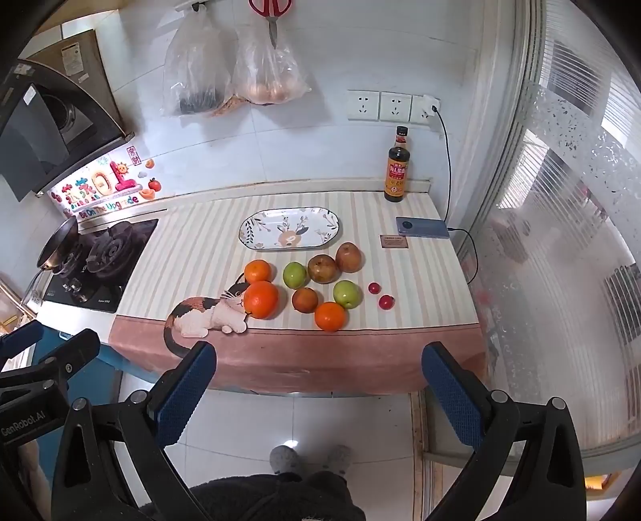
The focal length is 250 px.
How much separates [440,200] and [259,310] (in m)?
0.713

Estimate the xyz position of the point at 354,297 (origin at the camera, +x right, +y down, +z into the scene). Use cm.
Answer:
(7.6, 5.4, 51.9)

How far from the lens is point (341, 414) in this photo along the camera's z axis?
3.481 feet

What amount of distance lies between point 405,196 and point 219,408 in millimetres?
1305

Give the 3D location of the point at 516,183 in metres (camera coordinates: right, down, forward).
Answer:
(0.492, -0.220, 0.440)

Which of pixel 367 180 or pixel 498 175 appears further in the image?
pixel 367 180

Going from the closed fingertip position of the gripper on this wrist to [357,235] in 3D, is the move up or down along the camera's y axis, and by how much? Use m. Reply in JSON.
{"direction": "up", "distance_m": 0.138}

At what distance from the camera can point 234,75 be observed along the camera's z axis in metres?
0.426

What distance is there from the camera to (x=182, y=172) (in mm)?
718

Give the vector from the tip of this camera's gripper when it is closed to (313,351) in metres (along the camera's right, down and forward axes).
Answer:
(-0.012, 0.124, 0.357)

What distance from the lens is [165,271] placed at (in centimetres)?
63.6

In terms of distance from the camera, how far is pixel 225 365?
1.589 ft

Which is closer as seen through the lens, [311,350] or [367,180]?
[311,350]

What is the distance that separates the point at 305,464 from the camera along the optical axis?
36.22 inches

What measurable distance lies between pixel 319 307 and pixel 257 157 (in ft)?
1.658

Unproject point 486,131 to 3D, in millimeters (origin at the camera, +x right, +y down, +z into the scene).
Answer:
(422, -353, 440)

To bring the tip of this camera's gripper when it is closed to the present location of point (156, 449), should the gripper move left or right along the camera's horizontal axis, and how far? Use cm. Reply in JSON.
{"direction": "left", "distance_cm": 4.6}

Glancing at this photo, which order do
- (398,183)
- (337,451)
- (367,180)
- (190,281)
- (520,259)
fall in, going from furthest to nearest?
(337,451) > (367,180) > (398,183) > (190,281) > (520,259)

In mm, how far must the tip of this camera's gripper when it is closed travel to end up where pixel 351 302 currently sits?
396

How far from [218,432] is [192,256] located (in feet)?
3.135

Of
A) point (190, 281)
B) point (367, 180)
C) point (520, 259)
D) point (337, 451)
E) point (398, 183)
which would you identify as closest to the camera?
point (520, 259)

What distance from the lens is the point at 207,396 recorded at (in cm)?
112.8

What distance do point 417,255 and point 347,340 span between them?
0.294 meters

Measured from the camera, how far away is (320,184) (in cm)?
76.9

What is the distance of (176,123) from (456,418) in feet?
2.805

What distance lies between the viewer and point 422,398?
3.446 ft

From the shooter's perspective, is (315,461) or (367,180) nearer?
(367,180)
